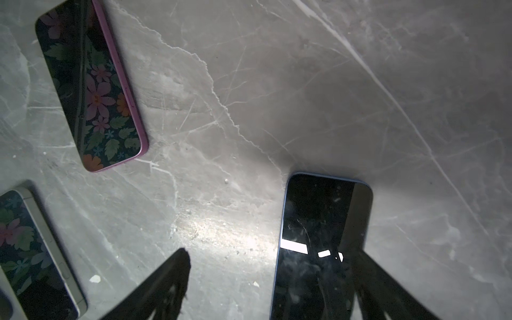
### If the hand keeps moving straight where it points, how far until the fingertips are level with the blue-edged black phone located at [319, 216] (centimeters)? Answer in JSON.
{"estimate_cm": 5.7}

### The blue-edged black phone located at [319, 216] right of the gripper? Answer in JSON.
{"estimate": true}

